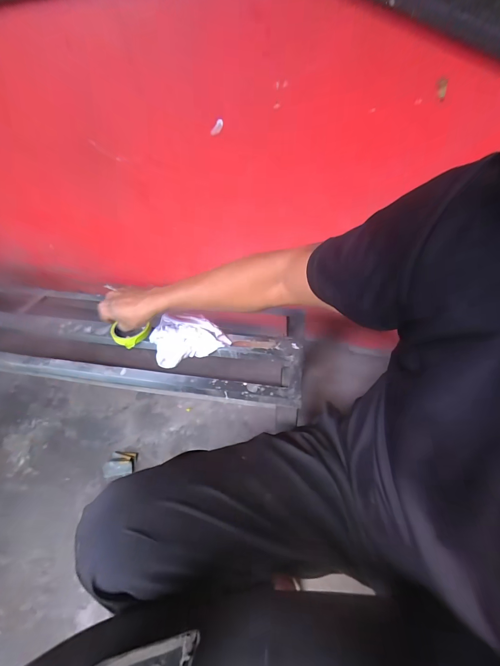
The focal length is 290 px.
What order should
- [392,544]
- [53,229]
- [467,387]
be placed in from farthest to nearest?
1. [53,229]
2. [392,544]
3. [467,387]

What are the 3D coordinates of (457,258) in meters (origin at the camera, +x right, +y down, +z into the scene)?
(0.138, -0.049, 0.189)

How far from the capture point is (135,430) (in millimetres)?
880

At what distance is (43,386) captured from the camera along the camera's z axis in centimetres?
103.2

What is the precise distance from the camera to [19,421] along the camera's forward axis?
94.2cm

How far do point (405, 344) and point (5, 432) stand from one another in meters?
1.18

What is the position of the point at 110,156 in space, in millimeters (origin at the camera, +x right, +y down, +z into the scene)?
(-421, -532, 860)

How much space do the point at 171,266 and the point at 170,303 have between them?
0.90 m

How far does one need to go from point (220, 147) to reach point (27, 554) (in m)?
1.10

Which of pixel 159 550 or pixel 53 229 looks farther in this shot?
pixel 53 229

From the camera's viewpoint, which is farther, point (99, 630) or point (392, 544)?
point (392, 544)

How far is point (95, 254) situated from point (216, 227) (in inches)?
22.57

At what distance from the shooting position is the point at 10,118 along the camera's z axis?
0.88m

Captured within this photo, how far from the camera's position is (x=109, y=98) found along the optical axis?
2.240 feet

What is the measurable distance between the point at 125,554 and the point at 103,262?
4.130 ft

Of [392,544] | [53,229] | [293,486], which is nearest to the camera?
[392,544]

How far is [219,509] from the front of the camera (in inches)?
12.93

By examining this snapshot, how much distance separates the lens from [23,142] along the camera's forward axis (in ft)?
3.04

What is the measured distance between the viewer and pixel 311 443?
0.46 metres

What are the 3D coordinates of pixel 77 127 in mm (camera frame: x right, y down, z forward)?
(-496, -590, 817)

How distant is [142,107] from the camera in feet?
2.17

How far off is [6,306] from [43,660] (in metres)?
1.76
